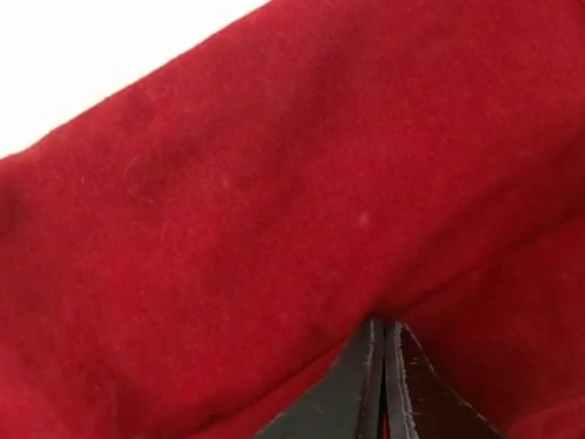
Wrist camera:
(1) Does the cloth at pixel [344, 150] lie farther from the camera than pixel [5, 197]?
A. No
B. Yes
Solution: A
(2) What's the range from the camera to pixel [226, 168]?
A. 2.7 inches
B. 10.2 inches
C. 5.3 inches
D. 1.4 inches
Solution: C
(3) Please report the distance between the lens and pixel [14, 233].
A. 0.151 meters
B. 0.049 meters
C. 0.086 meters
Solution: A
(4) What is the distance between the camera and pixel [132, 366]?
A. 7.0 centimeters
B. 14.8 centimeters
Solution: B
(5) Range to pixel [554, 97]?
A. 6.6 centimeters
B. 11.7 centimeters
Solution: B
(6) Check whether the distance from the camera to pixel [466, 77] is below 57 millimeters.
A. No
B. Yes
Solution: A
